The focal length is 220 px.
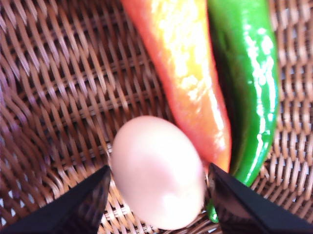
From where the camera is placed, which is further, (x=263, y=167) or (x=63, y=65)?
(x=263, y=167)

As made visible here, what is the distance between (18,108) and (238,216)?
115 mm

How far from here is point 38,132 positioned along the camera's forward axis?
12.3 cm

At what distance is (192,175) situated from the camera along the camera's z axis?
10.7cm

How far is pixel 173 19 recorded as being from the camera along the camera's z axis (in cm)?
9.3

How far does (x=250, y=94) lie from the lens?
123 millimetres

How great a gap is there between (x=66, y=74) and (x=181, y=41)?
0.065 metres

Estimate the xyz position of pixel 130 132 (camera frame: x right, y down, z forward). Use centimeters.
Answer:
(-1.6, 0.8, 10.9)

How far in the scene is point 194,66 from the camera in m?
0.105

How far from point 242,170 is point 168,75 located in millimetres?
78

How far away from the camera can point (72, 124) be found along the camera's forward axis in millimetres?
126

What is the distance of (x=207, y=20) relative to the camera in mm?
102

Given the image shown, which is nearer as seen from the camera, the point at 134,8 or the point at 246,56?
the point at 134,8

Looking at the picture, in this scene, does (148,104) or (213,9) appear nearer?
(213,9)

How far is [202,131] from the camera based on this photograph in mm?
118

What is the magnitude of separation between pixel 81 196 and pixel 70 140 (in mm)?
48

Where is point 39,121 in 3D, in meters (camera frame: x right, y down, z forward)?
(-0.067, 0.003, 0.121)
